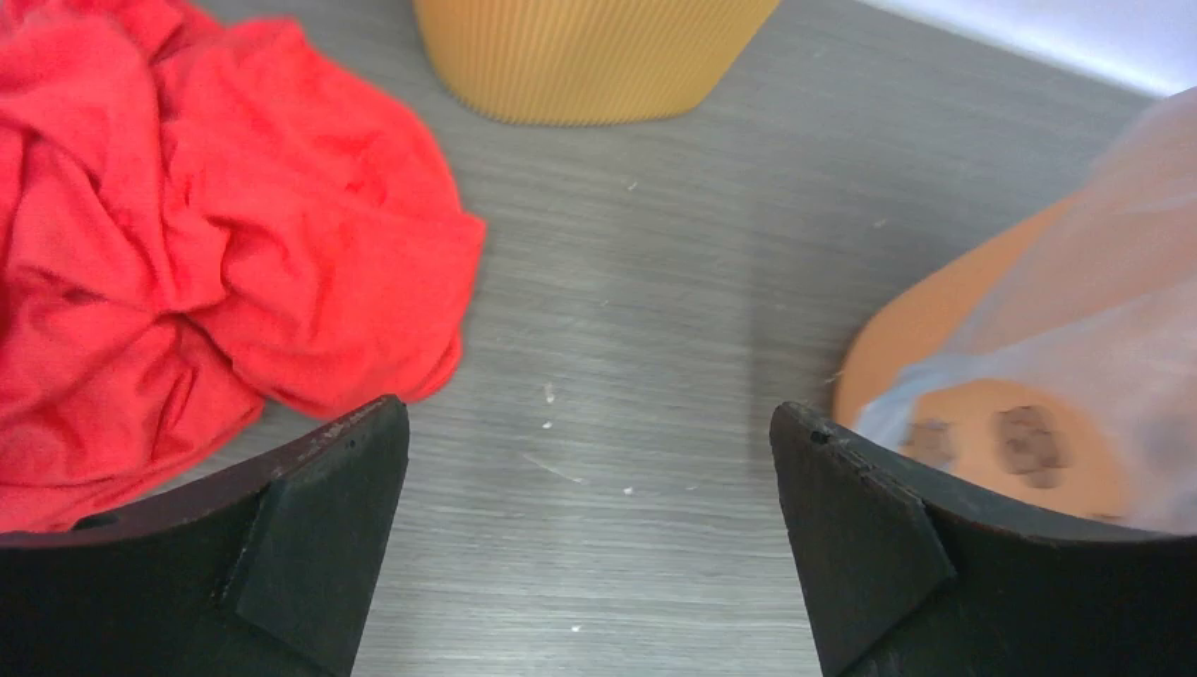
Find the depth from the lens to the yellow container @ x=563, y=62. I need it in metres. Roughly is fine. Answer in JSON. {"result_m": 0.32}
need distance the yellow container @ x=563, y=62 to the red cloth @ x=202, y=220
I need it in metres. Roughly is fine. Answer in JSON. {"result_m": 0.19}
